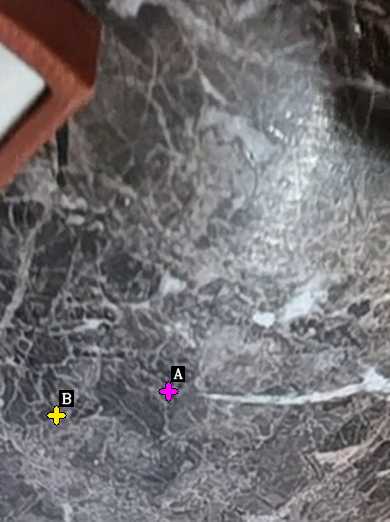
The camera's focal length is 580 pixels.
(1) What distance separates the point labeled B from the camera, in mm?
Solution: Maybe 153 mm.
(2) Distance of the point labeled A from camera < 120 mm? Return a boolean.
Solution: false
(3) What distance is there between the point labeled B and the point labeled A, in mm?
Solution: About 31 mm apart.
